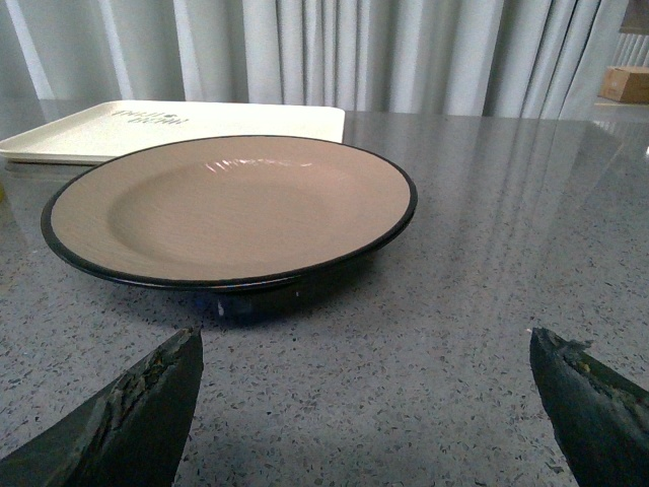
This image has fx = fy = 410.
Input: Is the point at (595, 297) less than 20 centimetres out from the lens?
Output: no
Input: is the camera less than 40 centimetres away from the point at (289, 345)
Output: yes
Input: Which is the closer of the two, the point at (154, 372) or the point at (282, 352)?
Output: the point at (154, 372)
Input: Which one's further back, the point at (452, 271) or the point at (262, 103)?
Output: the point at (262, 103)
